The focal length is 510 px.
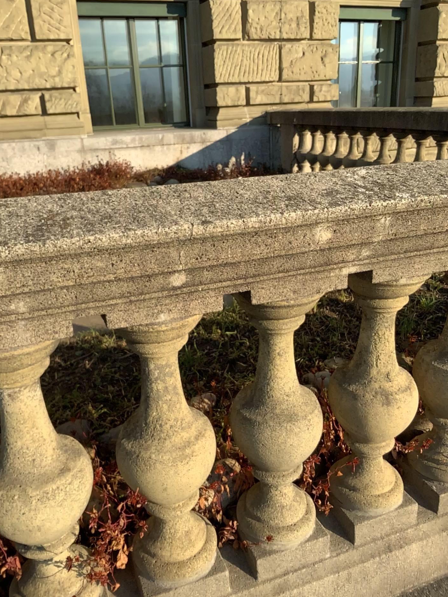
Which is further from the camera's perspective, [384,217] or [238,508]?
[238,508]

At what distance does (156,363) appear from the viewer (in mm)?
954

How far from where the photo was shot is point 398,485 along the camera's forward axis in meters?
1.29

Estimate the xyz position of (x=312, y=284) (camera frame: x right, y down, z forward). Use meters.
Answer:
(0.16, -0.03, 0.95)

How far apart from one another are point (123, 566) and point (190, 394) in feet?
2.22

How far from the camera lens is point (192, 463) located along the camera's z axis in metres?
0.99

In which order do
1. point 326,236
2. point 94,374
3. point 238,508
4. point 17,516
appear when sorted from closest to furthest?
point 326,236, point 17,516, point 238,508, point 94,374

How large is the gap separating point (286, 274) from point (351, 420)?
46cm

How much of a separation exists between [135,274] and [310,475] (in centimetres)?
80

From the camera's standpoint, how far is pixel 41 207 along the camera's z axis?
77 centimetres

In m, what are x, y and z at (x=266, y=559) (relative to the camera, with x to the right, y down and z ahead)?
(0.10, 0.59, 1.16)

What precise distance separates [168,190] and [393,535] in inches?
40.1

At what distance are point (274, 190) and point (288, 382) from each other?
0.45 meters

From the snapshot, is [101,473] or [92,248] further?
[101,473]

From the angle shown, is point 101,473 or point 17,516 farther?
point 101,473

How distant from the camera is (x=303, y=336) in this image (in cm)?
204

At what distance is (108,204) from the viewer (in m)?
0.77

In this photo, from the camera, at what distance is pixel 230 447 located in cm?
131

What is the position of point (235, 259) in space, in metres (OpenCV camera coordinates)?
(0.02, -0.06, 0.81)

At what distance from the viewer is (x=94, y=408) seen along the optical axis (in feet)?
5.33

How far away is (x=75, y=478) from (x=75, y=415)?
0.67 m

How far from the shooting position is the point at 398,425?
1.17 metres

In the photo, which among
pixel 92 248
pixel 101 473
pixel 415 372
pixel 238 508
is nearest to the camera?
pixel 92 248
